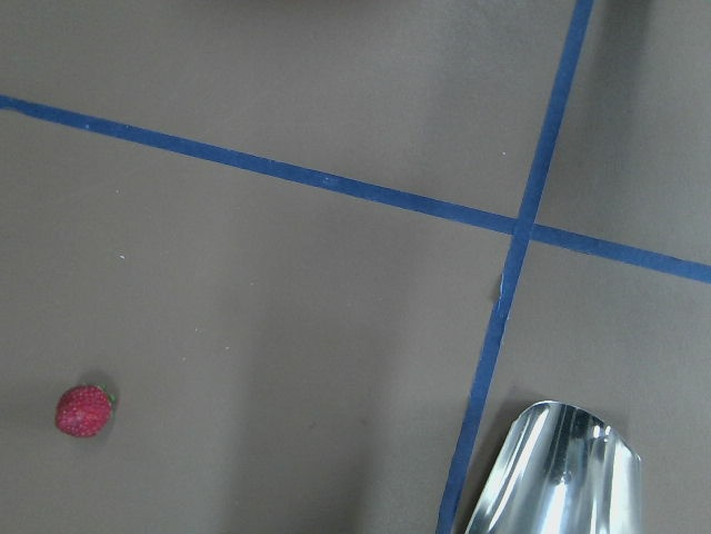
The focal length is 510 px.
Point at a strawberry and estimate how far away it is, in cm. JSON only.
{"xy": [84, 406], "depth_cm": 30.9}
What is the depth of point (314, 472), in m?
0.316
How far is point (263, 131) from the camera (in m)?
0.322
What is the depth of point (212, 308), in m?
0.325
